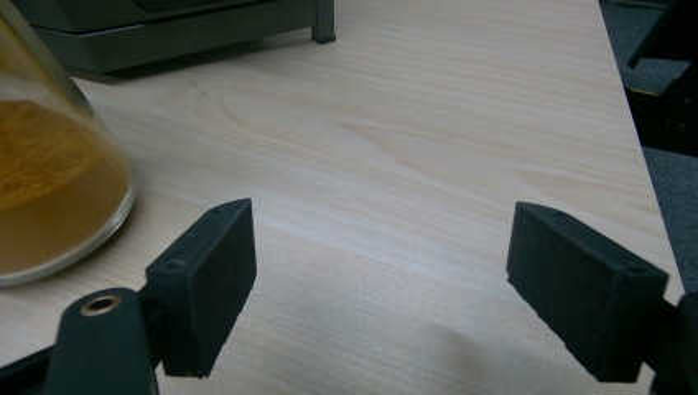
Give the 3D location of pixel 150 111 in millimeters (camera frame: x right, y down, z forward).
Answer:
(-89, -39, 160)

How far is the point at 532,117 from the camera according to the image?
0.544 feet

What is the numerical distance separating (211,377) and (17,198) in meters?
0.068

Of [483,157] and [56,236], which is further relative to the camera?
[483,157]

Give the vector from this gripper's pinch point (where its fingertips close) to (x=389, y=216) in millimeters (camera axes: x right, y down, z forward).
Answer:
(5, 0, 12)

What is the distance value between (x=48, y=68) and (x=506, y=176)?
5.92 inches

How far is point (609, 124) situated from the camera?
16.5cm

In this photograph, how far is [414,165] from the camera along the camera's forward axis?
0.466 feet

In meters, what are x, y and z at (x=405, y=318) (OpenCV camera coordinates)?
(0.016, 0.034, 0.100)

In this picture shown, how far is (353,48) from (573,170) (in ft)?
0.427

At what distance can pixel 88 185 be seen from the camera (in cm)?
10.4

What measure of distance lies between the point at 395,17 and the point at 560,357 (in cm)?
21.7

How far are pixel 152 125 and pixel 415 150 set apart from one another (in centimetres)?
11.2

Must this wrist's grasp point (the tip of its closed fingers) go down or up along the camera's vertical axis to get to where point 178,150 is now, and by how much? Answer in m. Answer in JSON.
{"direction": "up", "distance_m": 0.025}

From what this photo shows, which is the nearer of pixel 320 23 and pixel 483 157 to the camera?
pixel 483 157

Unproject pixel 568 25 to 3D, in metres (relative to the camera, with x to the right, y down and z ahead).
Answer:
(0.147, -0.115, 0.237)

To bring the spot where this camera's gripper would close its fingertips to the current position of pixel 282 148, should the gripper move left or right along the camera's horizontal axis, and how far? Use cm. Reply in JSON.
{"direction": "left", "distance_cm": 3.6}

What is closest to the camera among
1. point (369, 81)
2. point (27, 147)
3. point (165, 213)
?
point (27, 147)

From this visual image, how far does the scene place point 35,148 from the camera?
0.091 metres

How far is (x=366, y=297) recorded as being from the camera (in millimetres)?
104

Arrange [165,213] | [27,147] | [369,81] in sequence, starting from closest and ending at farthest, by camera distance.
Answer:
[27,147] < [165,213] < [369,81]

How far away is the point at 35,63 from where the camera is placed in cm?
8.9

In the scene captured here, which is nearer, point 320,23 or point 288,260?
point 288,260

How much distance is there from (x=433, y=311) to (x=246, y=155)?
91 millimetres

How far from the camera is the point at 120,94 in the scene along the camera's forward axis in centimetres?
16.7

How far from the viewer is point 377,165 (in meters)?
0.141

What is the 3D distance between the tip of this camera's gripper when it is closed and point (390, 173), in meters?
0.031
